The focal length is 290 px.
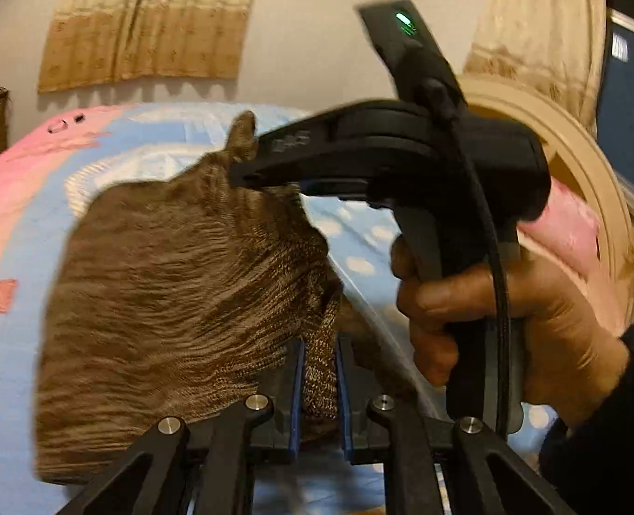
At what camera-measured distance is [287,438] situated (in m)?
0.064

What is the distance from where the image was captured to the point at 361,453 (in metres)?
0.060

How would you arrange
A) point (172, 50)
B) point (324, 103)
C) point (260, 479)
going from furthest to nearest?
point (324, 103) > point (172, 50) > point (260, 479)

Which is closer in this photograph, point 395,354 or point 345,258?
point 395,354

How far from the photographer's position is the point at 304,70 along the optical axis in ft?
6.228

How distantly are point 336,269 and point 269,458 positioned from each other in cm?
22.3

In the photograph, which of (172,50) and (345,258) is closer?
(345,258)

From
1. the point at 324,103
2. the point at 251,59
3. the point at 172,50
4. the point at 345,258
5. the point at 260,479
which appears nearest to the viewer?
the point at 260,479

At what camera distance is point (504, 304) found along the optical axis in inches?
2.99

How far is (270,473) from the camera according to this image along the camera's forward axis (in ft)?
0.374

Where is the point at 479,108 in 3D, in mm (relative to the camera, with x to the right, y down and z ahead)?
(835, -783, 1156)

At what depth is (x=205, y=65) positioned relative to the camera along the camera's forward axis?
5.016 ft

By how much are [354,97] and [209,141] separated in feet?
6.570

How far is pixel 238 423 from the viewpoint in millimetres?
64

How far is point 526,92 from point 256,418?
1565 millimetres

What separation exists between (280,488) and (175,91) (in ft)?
7.250

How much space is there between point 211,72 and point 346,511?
218.6 centimetres

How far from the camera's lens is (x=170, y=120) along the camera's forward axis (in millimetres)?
675

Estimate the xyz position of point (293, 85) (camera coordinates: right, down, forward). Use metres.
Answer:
(-0.178, -1.359, 1.955)

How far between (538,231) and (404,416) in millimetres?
781

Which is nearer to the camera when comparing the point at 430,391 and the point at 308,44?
the point at 430,391

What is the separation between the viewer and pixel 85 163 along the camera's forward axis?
0.352m

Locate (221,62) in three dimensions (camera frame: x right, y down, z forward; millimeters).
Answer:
(-652, -1369, 1568)
